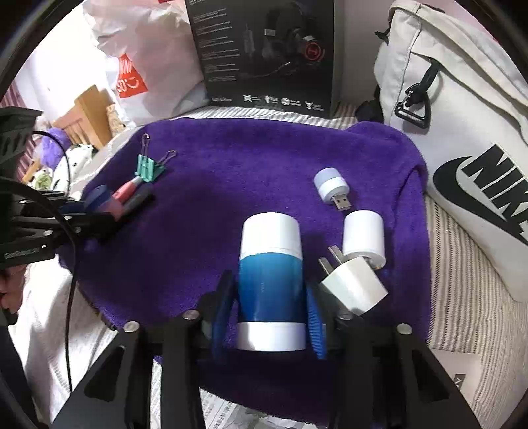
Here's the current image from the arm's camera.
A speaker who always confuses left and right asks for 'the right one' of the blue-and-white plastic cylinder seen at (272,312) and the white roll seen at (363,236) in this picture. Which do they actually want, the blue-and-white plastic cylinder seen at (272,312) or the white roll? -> the blue-and-white plastic cylinder
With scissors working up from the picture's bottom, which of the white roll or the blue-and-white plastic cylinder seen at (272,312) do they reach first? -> the blue-and-white plastic cylinder
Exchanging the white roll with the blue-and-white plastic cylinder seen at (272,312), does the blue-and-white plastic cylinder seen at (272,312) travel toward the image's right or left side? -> right
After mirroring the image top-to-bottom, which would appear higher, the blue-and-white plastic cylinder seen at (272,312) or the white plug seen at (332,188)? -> the blue-and-white plastic cylinder
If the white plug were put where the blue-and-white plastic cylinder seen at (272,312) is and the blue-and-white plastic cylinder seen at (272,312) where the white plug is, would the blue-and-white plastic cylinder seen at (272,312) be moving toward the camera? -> no
